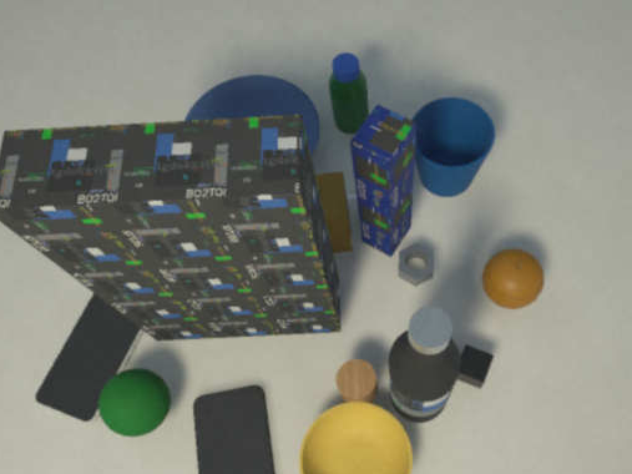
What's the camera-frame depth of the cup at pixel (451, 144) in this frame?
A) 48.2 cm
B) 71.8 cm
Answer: B
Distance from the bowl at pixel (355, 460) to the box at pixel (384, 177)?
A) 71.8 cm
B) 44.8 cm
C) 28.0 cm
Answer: C
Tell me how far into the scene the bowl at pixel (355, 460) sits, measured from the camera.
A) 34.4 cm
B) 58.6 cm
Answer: B
